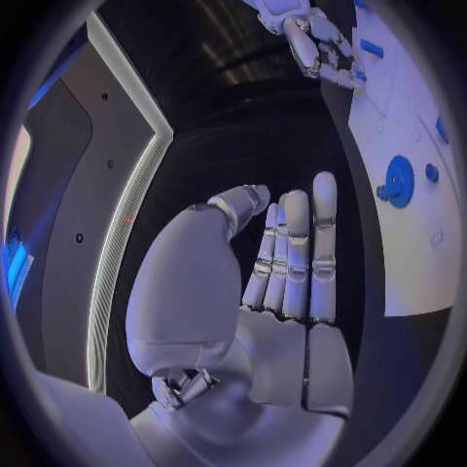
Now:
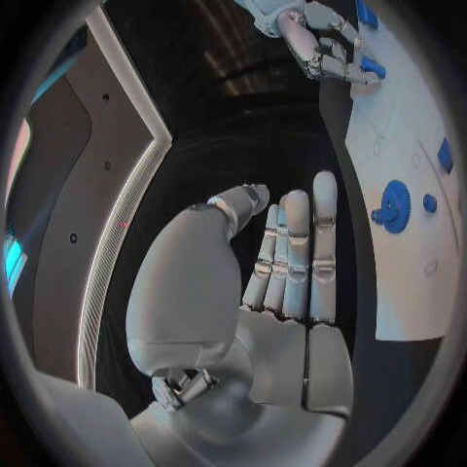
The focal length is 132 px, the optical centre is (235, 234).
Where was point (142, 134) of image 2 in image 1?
[143, 130]
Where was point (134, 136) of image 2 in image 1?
[136, 133]
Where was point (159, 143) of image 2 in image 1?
[160, 138]
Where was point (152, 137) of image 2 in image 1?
[153, 132]
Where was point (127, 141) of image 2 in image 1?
[129, 138]
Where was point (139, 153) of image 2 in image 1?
[141, 149]
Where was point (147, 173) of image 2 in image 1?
[150, 169]
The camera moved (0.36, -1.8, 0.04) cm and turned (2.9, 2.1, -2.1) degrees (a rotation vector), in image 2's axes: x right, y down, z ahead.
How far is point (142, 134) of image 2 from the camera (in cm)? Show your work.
Match in image 1: (143, 130)
Lens distortion: too large to triangulate
Depth by eye: about 130.1 cm
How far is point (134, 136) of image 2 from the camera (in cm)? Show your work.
Match in image 1: (136, 133)
Lens distortion: too large to triangulate
Depth by eye: about 122.4 cm
